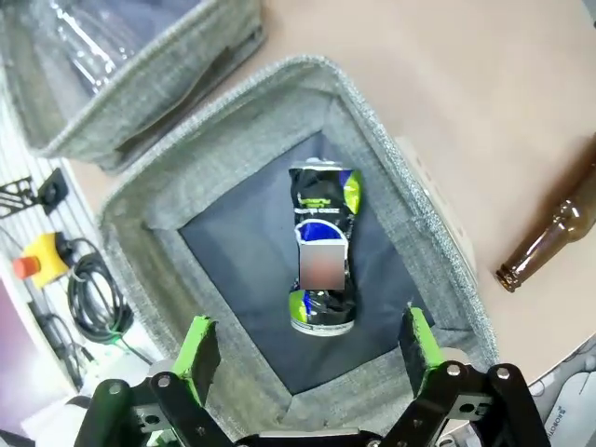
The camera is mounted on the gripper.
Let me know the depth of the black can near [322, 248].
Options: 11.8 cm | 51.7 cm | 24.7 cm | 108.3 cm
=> 24.7 cm
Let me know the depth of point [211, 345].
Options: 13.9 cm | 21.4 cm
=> 13.9 cm
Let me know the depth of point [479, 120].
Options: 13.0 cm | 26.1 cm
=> 26.1 cm
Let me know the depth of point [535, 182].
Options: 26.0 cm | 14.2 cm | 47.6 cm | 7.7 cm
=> 26.0 cm
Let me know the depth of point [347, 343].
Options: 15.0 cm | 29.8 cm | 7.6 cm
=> 29.8 cm
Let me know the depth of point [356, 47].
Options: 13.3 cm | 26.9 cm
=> 26.9 cm
